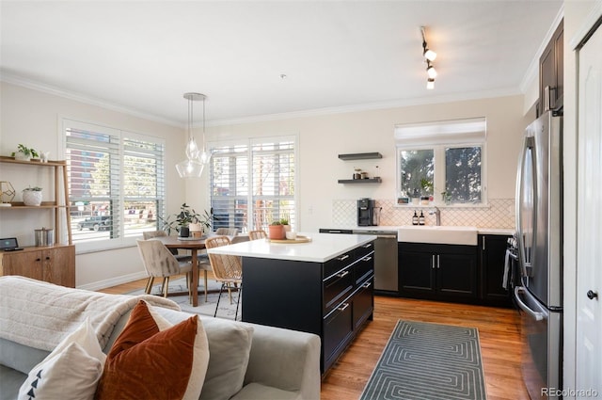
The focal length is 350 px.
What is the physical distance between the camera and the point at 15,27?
3004mm

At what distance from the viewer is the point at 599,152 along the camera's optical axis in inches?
58.5

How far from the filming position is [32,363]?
5.32 ft

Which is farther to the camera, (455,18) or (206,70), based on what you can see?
(206,70)

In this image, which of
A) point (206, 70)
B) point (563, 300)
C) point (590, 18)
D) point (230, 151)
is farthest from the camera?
point (230, 151)

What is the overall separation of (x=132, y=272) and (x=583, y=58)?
6045 millimetres

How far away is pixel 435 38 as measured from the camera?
3.21m

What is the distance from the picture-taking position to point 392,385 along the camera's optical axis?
2.51 meters

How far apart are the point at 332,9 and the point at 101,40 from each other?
7.02 ft

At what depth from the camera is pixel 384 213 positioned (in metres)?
5.36

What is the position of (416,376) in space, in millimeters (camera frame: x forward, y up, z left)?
(2637, -1320, -864)

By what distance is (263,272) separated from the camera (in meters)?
2.59

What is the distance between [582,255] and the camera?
65.7 inches

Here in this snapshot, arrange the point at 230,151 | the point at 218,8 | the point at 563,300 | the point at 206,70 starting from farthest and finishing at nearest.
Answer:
the point at 230,151 → the point at 206,70 → the point at 218,8 → the point at 563,300

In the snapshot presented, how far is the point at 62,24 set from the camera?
296 cm

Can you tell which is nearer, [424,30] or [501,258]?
[424,30]

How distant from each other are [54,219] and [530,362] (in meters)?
5.31

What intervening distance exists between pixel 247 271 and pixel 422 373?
1.54m

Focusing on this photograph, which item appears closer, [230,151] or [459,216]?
[459,216]

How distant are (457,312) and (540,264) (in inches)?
90.2

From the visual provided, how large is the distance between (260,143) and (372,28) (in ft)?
11.6

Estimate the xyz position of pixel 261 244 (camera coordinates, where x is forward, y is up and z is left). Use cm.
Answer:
(312, -39, 36)

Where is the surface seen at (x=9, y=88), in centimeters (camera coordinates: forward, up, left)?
(415, 132, 344)
